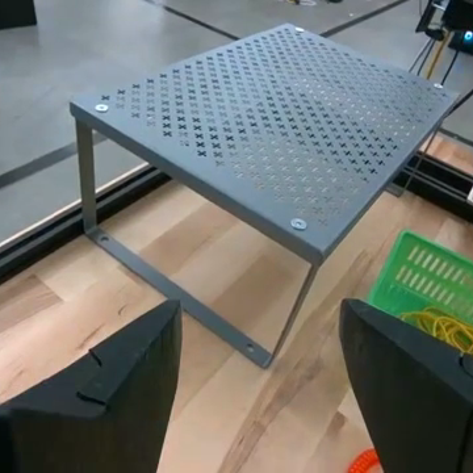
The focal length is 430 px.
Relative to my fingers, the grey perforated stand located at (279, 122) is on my right.
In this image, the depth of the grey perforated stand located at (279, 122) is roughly 13.0 inches.
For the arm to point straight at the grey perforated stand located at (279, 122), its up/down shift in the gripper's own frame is 1.1 inches up.
